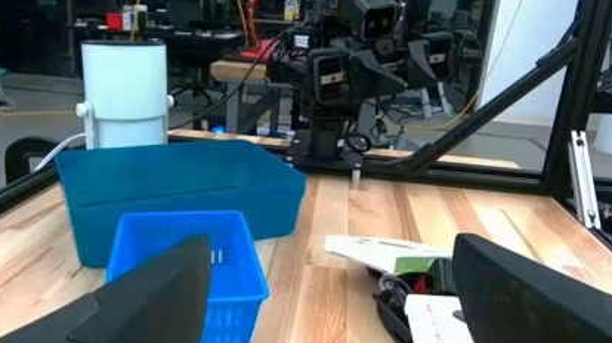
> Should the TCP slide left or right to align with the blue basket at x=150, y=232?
Left!
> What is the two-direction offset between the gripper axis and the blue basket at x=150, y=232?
Go 14.6 cm left and 15.2 cm down.
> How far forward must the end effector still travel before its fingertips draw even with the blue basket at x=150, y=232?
30.8 cm along the approach axis.
